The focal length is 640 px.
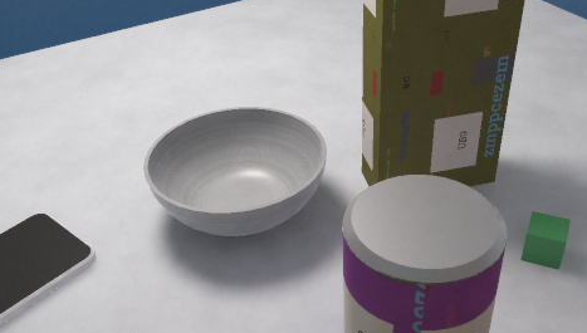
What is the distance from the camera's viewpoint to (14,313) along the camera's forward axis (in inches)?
15.87

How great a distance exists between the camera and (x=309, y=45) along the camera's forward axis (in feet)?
2.294

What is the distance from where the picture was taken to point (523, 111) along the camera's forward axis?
0.568 metres

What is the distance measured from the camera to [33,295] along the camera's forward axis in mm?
410

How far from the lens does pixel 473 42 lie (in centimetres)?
41.5

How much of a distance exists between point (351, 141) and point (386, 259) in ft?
0.911

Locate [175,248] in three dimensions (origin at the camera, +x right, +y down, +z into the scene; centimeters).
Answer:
(-8.3, 5.8, 45.0)

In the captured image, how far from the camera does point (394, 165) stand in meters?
0.459

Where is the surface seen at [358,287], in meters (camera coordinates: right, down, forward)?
(0.030, 0.055, 0.293)

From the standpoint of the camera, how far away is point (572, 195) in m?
0.472

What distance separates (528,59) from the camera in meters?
0.644

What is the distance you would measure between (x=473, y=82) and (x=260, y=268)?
189 mm

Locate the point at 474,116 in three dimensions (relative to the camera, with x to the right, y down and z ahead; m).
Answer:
(0.125, -0.035, 0.449)

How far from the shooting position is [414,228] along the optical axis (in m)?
0.290
